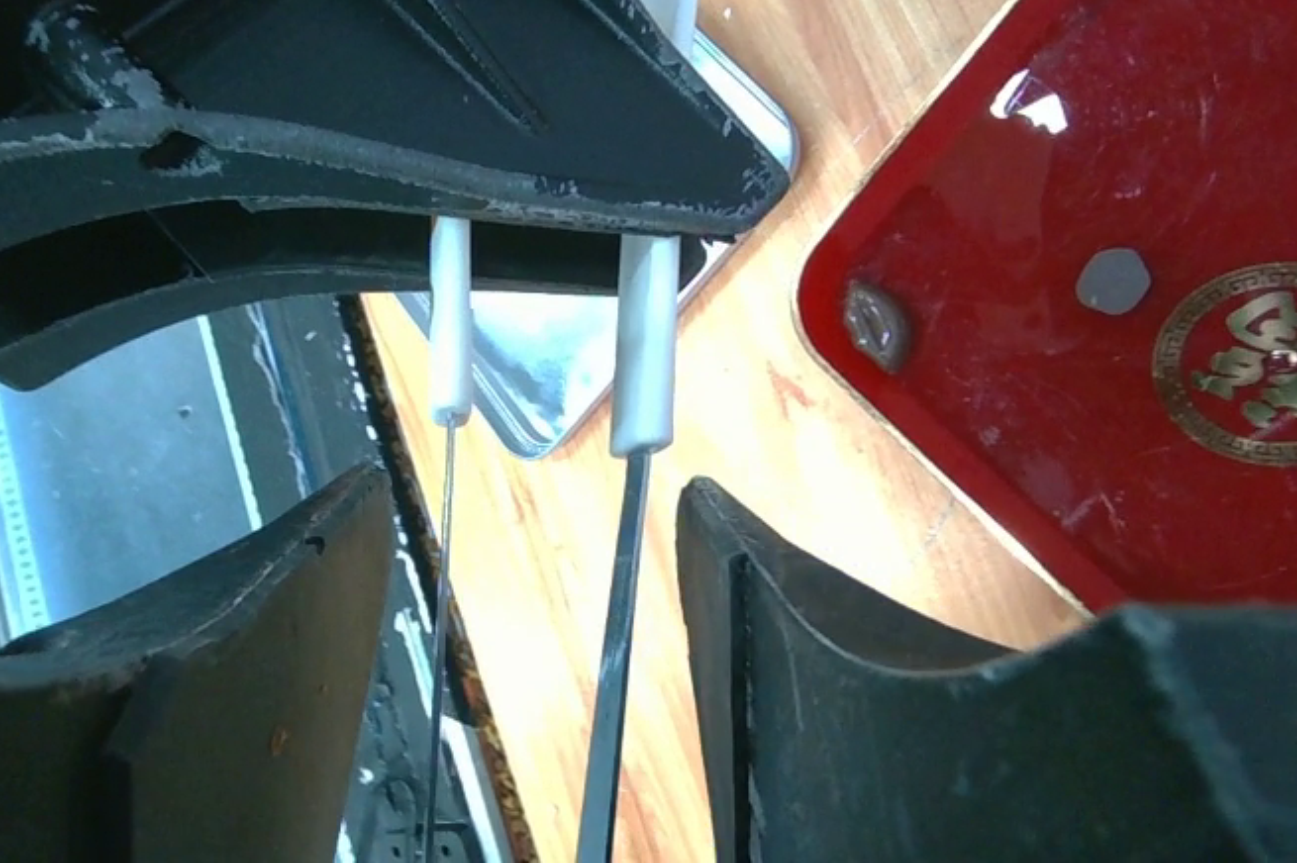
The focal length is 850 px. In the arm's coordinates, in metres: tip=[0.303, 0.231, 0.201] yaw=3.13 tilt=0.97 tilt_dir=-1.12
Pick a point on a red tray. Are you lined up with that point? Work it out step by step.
Red tray: at (1171, 111)
Spot straight below the gripper: (844, 410)
Offset right in the picture ≈ 0.094 m
Offset up in the picture ≈ 0.090 m
Picture right, in the arm's axes = (cos(yaw), sin(yaw)) = (cos(3.13), sin(3.13)) = (-1.000, 0.012)
Picture up, in the arm's axes = (-sin(yaw), cos(yaw)) = (-0.012, -1.000)
Move = offset right * picture right + offset up * picture up = 0.094 * (-1.000, 0.012) + 0.090 * (-0.012, -1.000) = (-0.095, -0.089) m
New position = tip + move = (0.303, 0.231) + (-0.095, -0.089) = (0.208, 0.142) m
Distance to move = sqrt((-0.095)^2 + (-0.089)^2) = 0.130 m
Lined up (within 0.02 m)? 0.130 >= 0.02, so no
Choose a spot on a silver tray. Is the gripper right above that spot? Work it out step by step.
Silver tray: at (541, 333)
Spot straight below the gripper: (844, 410)
Offset right in the picture ≈ -0.135 m
Offset up in the picture ≈ 0.029 m
Picture right, in the arm's axes = (cos(yaw), sin(yaw)) = (cos(3.13), sin(3.13)) = (-1.000, 0.012)
Picture up, in the arm's axes = (-sin(yaw), cos(yaw)) = (-0.012, -1.000)
Move = offset right * picture right + offset up * picture up = -0.135 * (-1.000, 0.012) + 0.029 * (-0.012, -1.000) = (0.135, -0.031) m
New position = tip + move = (0.303, 0.231) + (0.135, -0.031) = (0.438, 0.200) m
Distance to move = sqrt(0.135^2 + (-0.031)^2) = 0.139 m
Lined up (within 0.02 m)? 0.139 >= 0.02, so no
